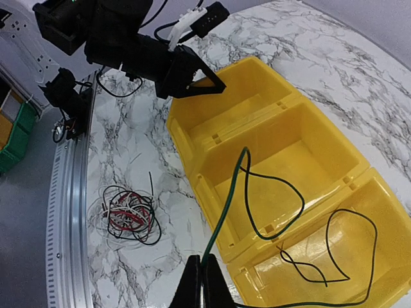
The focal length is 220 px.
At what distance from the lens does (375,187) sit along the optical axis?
0.17 m

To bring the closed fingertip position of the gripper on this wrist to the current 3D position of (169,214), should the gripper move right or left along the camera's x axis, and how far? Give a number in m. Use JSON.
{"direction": "left", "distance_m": 0.044}

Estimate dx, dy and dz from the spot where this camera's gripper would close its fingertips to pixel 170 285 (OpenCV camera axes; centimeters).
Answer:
(-3.9, 11.9, 15.5)

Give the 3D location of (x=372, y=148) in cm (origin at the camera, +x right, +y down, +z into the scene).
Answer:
(24.9, -0.6, 25.4)

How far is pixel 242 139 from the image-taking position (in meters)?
0.25

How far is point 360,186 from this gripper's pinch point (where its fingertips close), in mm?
167

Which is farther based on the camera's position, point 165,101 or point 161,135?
point 165,101

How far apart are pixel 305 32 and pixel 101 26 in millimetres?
470

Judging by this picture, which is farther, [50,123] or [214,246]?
[50,123]

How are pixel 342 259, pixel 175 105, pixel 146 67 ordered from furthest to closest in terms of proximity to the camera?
pixel 175 105, pixel 146 67, pixel 342 259

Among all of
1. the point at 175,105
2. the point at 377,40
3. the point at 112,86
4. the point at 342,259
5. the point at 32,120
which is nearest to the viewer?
the point at 342,259

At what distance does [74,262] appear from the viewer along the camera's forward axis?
12.24 inches

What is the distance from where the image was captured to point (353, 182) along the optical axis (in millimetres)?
172

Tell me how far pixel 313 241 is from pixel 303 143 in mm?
140

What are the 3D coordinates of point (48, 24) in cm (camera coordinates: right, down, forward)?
(-19.4, -16.3, 20.3)

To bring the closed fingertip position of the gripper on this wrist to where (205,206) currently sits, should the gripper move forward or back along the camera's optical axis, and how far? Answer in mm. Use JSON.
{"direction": "forward", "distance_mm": 164}

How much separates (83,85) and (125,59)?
1.561 feet

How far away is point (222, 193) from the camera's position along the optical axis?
0.29m

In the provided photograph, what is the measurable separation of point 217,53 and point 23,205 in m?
0.64

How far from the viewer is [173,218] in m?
0.30

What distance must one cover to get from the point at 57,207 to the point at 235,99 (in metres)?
0.42

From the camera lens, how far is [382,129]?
0.854 ft

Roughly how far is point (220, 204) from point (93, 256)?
22.9 centimetres

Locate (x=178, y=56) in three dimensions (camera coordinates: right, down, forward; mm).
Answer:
(-26, -116, 250)

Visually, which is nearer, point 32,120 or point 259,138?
point 259,138

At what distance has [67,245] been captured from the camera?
33.5 centimetres

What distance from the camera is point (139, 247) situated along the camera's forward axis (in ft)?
0.96
